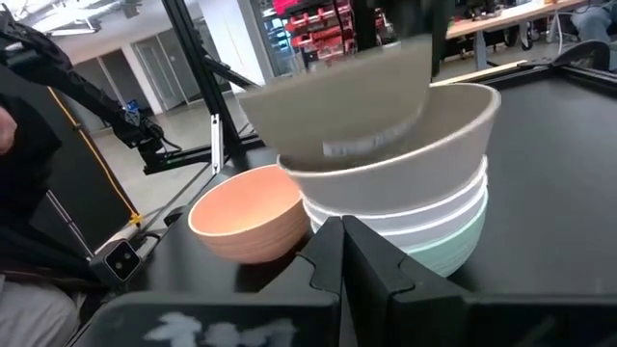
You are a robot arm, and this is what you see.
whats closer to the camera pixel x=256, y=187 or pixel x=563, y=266 Pixel x=563, y=266
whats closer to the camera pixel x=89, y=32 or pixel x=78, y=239 Pixel x=78, y=239
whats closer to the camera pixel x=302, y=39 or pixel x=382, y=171 Pixel x=382, y=171
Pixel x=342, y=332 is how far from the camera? About 25.0 cm
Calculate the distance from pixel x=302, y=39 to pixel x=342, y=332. About 192.1 cm
